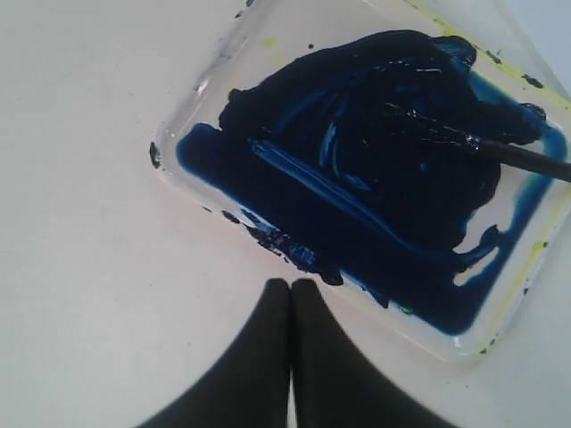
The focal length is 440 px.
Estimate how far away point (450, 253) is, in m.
0.300
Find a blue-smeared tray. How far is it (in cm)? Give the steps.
Position in the image: (433, 235)
Edge pixels: (222, 51), (544, 256)
Apparent size = √((544 - 222)² + (256 - 51)²) = 382 px
True size ≈ 25.8 cm
Depth = focal length · true size / apparent size = 440 · 25.8 / 382 = 29.7 cm
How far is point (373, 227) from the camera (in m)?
0.297
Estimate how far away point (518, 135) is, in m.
0.312
